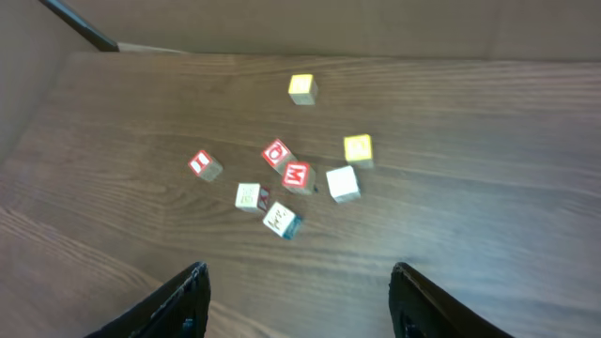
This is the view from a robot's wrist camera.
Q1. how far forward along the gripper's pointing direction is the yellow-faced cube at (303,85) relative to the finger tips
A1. Around 13.7 in forward.

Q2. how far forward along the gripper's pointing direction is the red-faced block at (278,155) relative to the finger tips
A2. Around 11.1 in forward.

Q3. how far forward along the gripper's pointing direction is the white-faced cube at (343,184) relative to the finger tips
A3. Around 9.1 in forward.

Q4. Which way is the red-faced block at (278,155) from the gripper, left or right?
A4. The red-faced block at (278,155)? left.

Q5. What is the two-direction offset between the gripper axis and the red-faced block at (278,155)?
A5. Move 1.0 in left and 2.9 in down.

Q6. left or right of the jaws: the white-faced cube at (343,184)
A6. Pretty sure it's right.

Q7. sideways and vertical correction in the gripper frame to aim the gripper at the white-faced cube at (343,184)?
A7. You'd move 1.9 in right and 3.4 in down.

